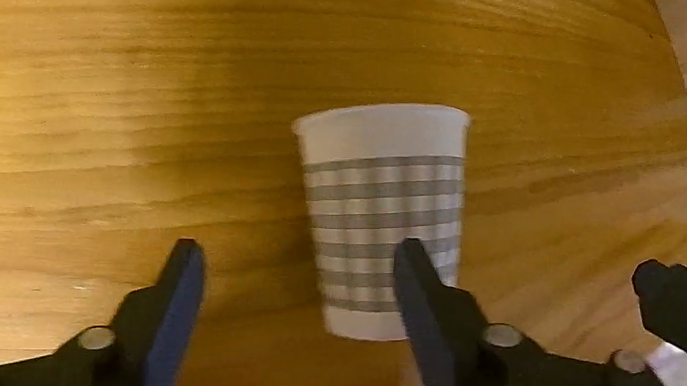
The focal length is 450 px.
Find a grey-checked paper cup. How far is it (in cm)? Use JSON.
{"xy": [385, 169], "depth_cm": 14.6}
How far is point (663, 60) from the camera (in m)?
0.404
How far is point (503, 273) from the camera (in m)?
0.231
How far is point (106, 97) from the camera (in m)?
0.185
